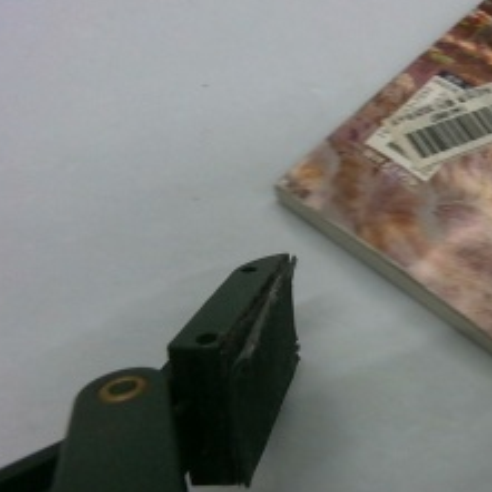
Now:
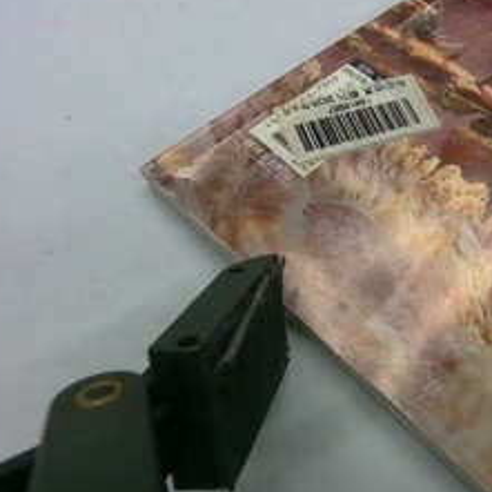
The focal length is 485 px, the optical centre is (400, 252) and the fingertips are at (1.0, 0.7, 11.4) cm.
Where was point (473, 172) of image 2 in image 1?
out of view
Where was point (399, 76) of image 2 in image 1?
[484, 84]
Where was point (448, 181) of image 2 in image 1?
out of view
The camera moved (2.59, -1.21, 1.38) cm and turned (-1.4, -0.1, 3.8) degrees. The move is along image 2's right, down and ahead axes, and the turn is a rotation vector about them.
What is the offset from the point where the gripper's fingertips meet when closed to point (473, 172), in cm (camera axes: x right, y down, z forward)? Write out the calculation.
In image 1: out of view, so can't triangulate
Estimated depth ≈ 12.6 cm
Right of the camera = (x − centre x) × depth ÷ focal length = (473 − 400) × 12.6 ÷ 485 = 1.9 cm
Down from the camera = (y − centre y) × depth ÷ focal length = (172 − 252) × 12.6 ÷ 485 = -2.1 cm
From the fingertips = (right, down, depth) − fingertips = (1.9, -2.1, 12.6) − (1.0, 0.7, 11.4) = (0.9, -2.8, 1.2) cm
Between the fingers? no
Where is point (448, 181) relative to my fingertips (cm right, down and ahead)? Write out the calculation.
In image 1: out of view, so can't triangulate
Estimated depth ≈ 12.3 cm
Right of the camera = (x − centre x) × depth ÷ focal length = (448 − 400) × 12.3 ÷ 485 = 1.2 cm
Down from the camera = (y − centre y) × depth ÷ focal length = (181 − 252) × 12.3 ÷ 485 = -1.8 cm
From the fingertips = (right, down, depth) − fingertips = (1.2, -1.8, 12.3) − (1.0, 0.7, 11.4) = (0.2, -2.5, 0.9) cm
Between the fingers? no
